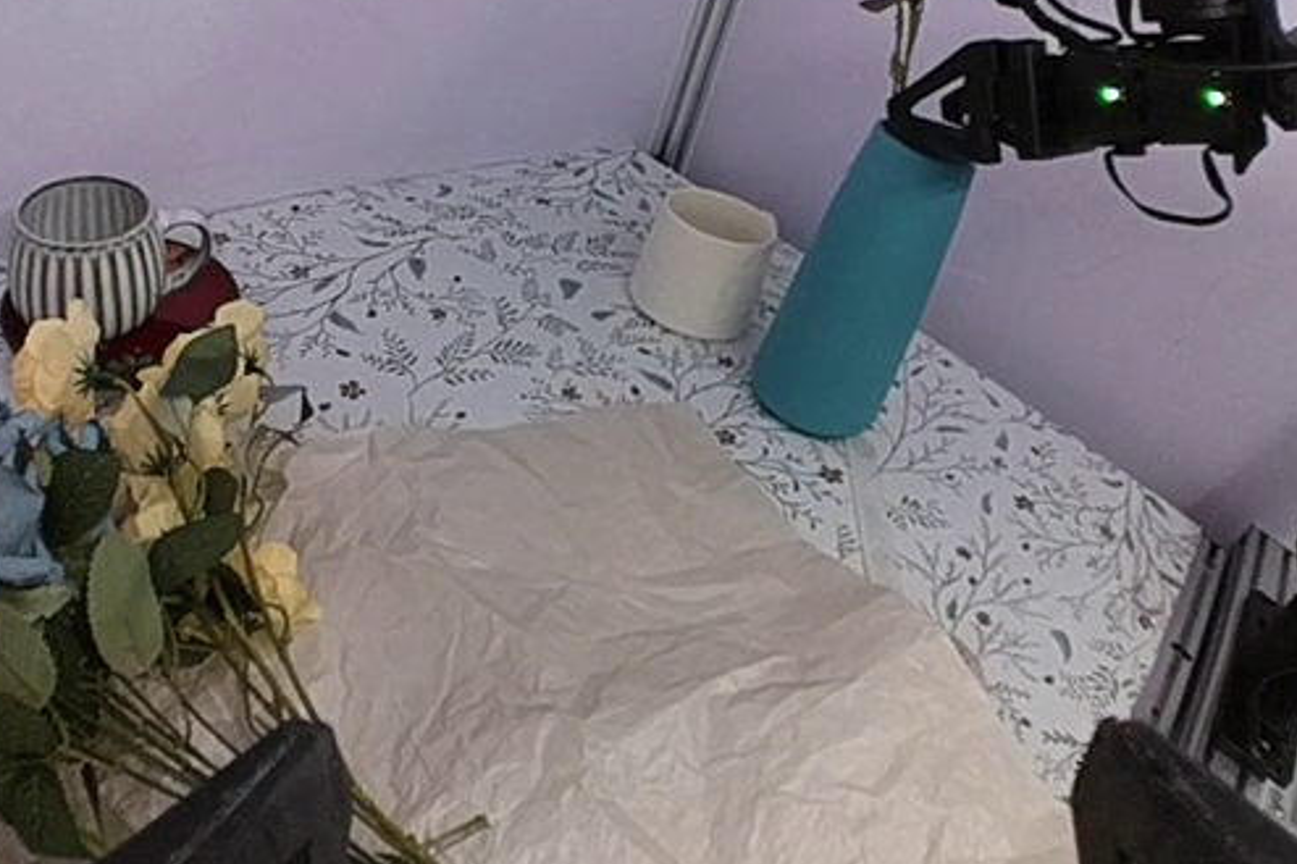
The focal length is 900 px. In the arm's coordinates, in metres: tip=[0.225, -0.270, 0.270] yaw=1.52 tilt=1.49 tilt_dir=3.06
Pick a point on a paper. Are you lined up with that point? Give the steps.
Paper: pixel (720, 744)
Spot straight below the gripper: below the picture
Error right in the picture ≈ 0.086 m
Error up in the picture ≈ 0.170 m
Picture right, in the arm's axes = (cos(yaw), sin(yaw)) = (cos(1.52), sin(1.52)) = (0.051, 0.999)
Picture up, in the arm's axes = (-sin(yaw), cos(yaw)) = (-0.999, 0.051)
Move = error right × picture right + error up × picture up = 0.086 × (0.051, 0.999) + 0.170 × (-0.999, 0.051) = (-0.165, 0.095) m
Target = tip + move = (0.225, -0.270) + (-0.165, 0.095) = (0.060, -0.175) m
Length of the move = √((-0.165)² + 0.095²) = 0.190 m
Lined up (within 0.02 m)? 0.190 ≥ 0.02, so no
